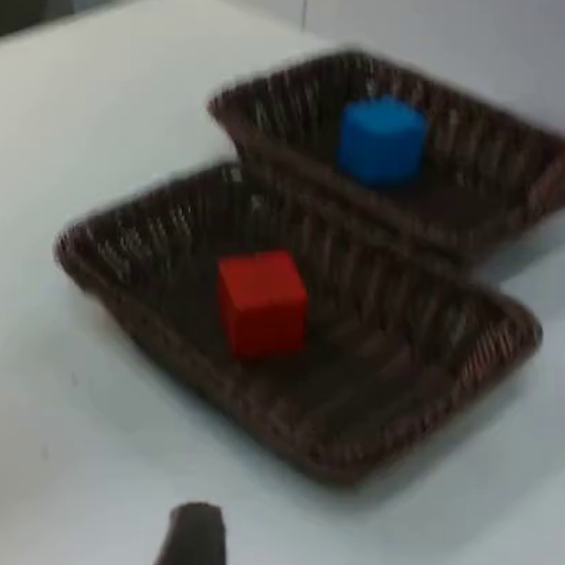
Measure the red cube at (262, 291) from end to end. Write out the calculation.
Actual size ≈ 6.7 cm
Edges: (257, 255), (271, 355)
Size in pixels = sqrt((271 - 257)^2 + (355 - 255)^2) = 101 px
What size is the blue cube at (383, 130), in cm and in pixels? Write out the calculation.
Actual size ≈ 7.5 cm
Edges: (377, 185), (387, 99)
Size in pixels = sqrt((387 - 377)^2 + (185 - 99)^2) = 87 px
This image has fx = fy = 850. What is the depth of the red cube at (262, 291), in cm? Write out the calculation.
Distance from the camera = focal length * actual size / size in pixels = 850 * 6.7 / 101 = 56.4 cm
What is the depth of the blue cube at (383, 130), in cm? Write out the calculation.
Distance from the camera = focal length * actual size / size in pixels = 850 * 7.5 / 87 = 73.3 cm
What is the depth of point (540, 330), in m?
0.505
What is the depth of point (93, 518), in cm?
48.9
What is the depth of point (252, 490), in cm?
50.2
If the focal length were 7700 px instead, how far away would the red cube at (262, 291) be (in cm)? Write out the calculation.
Distance from the camera = focal length * actual size / size in pixels = 7700 * 6.7 / 101 = 510.8 cm
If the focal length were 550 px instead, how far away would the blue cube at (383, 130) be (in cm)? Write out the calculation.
Distance from the camera = focal length * actual size / size in pixels = 550 * 7.5 / 87 = 47.4 cm
